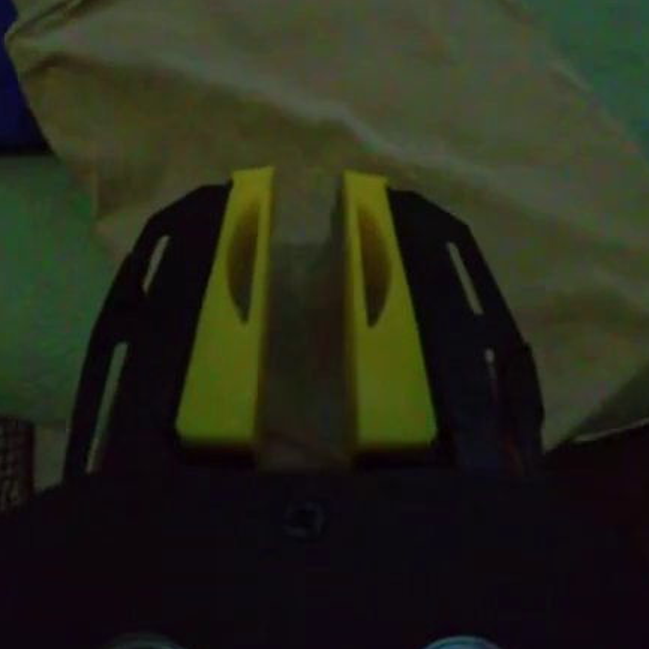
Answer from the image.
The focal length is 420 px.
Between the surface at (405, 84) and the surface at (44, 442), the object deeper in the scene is the surface at (44, 442).
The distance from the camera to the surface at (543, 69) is 22.6cm.
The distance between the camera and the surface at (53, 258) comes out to 24.9cm.
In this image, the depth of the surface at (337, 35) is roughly 21.4cm.
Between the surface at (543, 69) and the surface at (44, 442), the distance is 102.5cm.
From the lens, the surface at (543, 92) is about 22.6cm away.
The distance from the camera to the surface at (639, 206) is 22.9cm.
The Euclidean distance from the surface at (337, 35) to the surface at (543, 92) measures 14.2cm.
